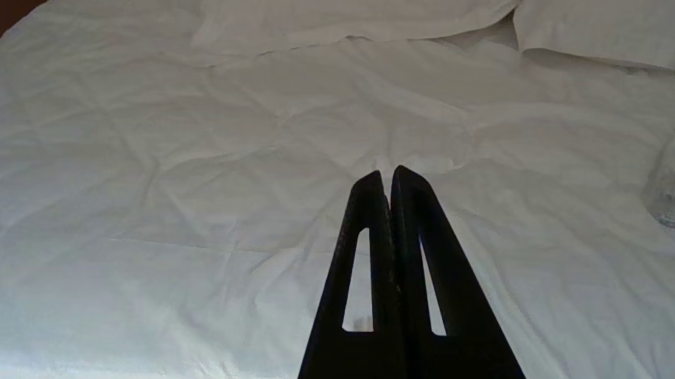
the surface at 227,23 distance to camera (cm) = 94.1
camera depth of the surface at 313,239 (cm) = 56.7
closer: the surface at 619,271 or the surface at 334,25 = surface at 619,271
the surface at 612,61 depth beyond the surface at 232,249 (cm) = 25.4
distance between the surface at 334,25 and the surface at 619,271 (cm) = 66.4
